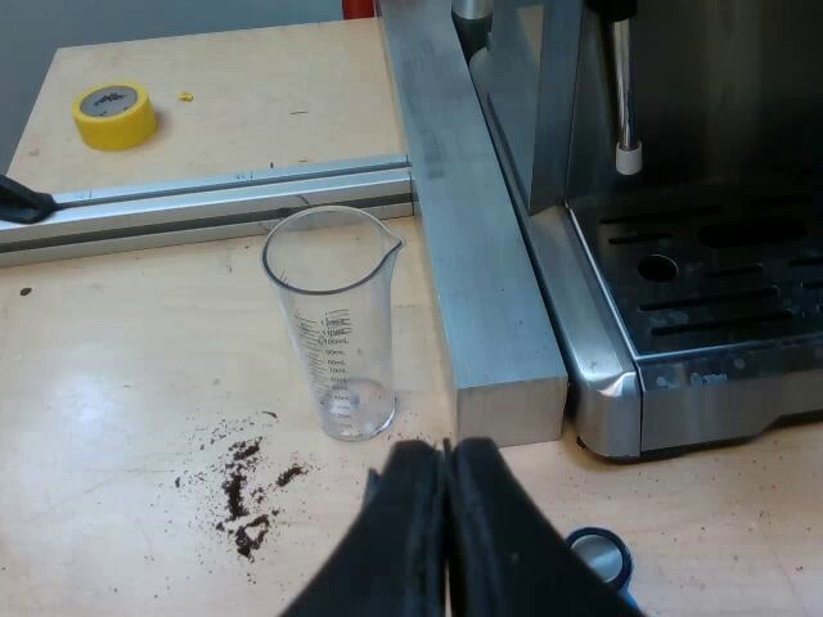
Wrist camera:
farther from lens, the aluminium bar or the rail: The rail.
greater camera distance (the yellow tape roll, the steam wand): The yellow tape roll.
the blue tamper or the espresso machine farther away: The espresso machine.
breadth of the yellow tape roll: 5.3 cm.
